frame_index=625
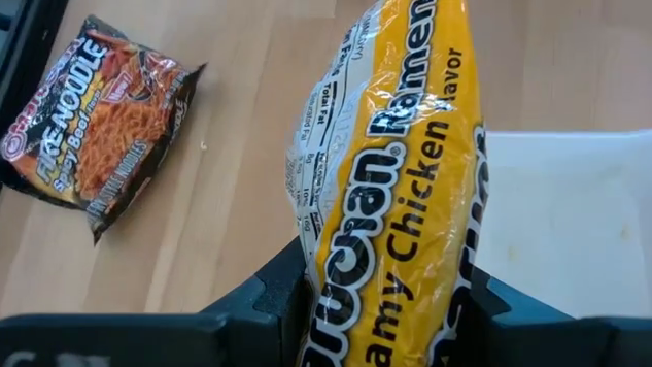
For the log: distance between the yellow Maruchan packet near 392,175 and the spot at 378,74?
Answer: The estimated distance from the spot at 378,74 to the yellow Maruchan packet near 392,175 is 1.1 in.
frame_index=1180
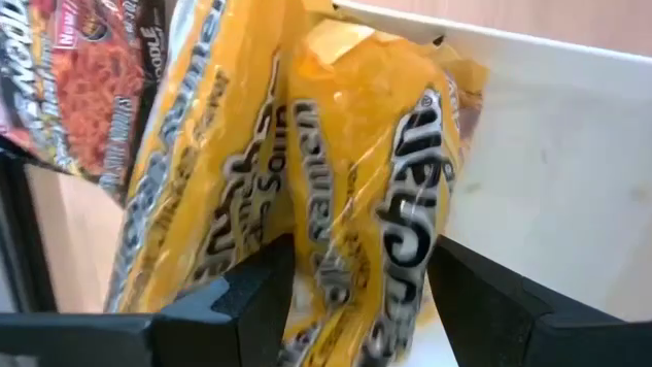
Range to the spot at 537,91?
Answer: The picture puts the spot at 537,91 at a depth of 5.7 in.
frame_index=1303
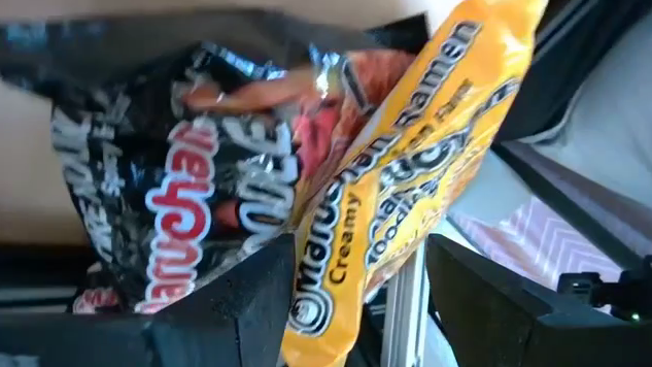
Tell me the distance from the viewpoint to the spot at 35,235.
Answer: The spot at 35,235 lies at roughly 5.1 in from the camera.
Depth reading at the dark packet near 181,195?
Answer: The range from the camera to the dark packet near 181,195 is 3.7 in.
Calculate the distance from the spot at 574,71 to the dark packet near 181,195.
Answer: A string stretched from the spot at 574,71 to the dark packet near 181,195 would measure 18.5 in.
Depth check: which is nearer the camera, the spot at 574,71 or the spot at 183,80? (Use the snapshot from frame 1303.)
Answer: Between the spot at 574,71 and the spot at 183,80, the one that comes first in depth is the spot at 183,80.
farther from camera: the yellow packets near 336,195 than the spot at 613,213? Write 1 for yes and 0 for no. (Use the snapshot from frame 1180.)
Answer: 0
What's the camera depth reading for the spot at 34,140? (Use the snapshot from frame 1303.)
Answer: In camera coordinates, the spot at 34,140 has a depth of 4.1 in.
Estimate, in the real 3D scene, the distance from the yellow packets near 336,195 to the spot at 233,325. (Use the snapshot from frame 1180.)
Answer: distance from the yellow packets near 336,195 to the spot at 233,325 is roughly 1.5 in
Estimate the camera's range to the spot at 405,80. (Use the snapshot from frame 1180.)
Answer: The camera is separated from the spot at 405,80 by 2.9 in.
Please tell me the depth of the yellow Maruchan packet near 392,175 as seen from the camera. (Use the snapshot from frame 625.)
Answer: The yellow Maruchan packet near 392,175 has a depth from the camera of 2.5 in.
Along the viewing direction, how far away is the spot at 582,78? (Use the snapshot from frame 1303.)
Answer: Along the camera's viewing axis, the spot at 582,78 is 16.0 in out.
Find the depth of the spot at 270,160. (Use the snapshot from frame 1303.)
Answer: Relative to the camera, the spot at 270,160 sits at a depth of 3.8 in.
